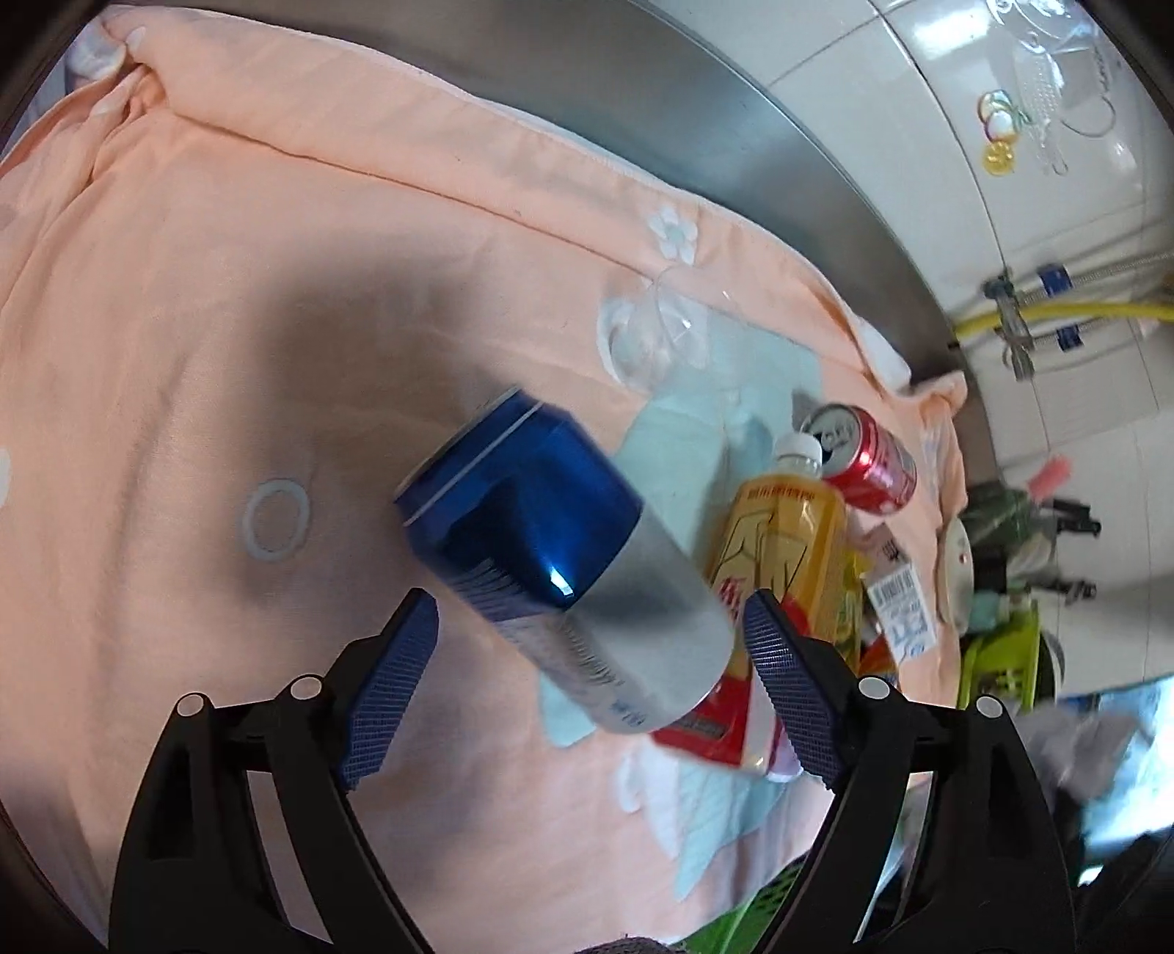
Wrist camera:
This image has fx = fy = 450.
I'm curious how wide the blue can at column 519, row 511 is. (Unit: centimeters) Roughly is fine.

6 cm wide.

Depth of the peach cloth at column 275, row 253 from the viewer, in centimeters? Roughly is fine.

About 14 cm from the camera.

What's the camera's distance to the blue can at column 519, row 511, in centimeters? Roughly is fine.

11 cm, roughly.

